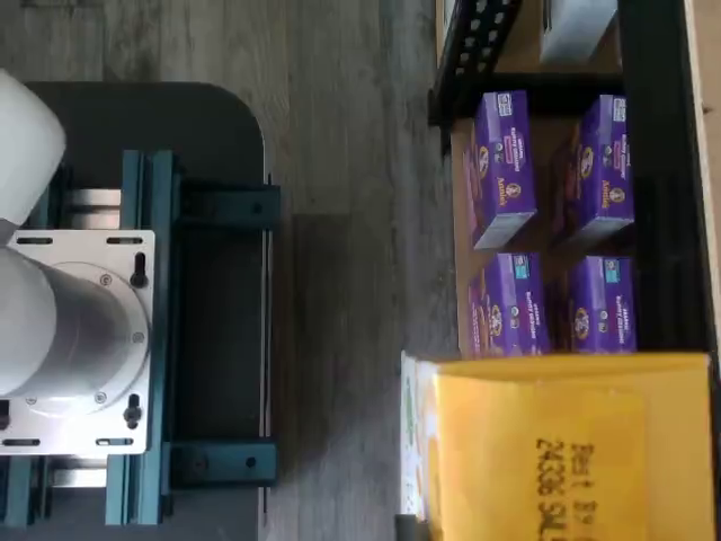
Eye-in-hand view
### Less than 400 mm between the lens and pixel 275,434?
No

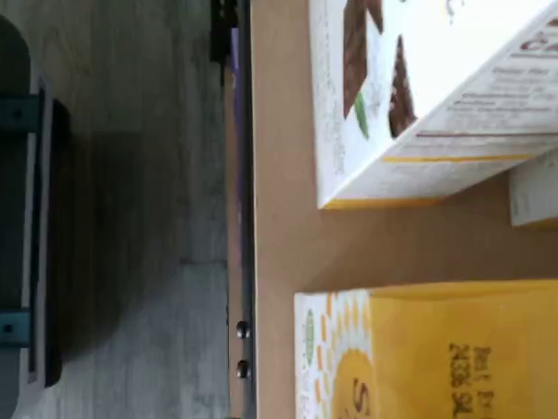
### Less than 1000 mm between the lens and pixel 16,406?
Yes

